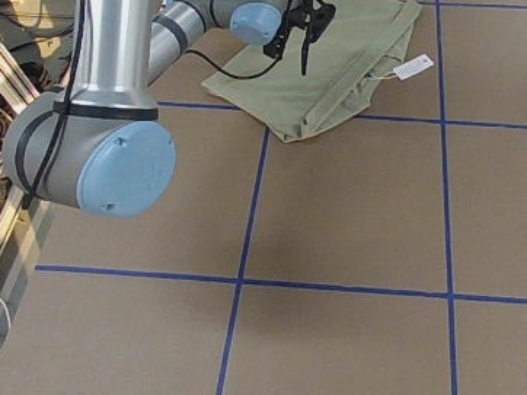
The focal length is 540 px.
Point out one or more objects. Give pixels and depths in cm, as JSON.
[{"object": "olive green long-sleeve shirt", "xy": [367, 40], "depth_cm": 136.3}, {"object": "white paper hang tag", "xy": [414, 66], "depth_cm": 132.9}]
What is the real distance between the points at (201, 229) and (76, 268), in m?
0.242
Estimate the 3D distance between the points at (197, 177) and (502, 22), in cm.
87.2
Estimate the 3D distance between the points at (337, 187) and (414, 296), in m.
0.272
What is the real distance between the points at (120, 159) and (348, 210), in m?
0.588
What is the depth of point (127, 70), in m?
0.617
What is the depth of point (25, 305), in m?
0.995
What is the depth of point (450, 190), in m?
1.132
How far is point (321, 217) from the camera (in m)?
1.094
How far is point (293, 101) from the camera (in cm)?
125.7
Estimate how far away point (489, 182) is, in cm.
114.6
